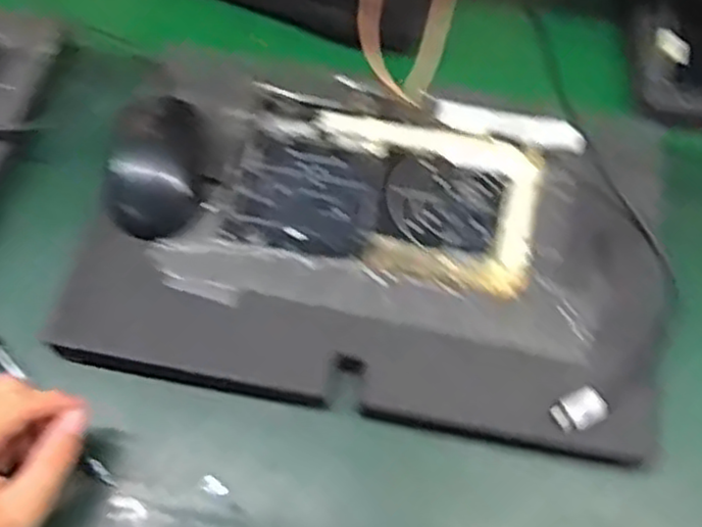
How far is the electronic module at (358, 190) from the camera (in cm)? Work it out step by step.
Edge pixels: (239, 165), (532, 229)
True span ~ 21.6 cm
Span in the image = sqrt((532 - 239)**2 + (229 - 165)**2) = 300 px
Focal length ~ 750 px
Distance = focal length * true span / span in the image = 750 * 21.6 / 300 = 54.0 cm
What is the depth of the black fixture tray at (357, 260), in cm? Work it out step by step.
Edge pixels: (101, 208), (668, 315)
True span ~ 40.9 cm
Span in the image = sqrt((668 - 101)**2 + (315 - 208)**2) = 577 px
Distance = focal length * true span / span in the image = 750 * 40.9 / 577 = 53.2 cm
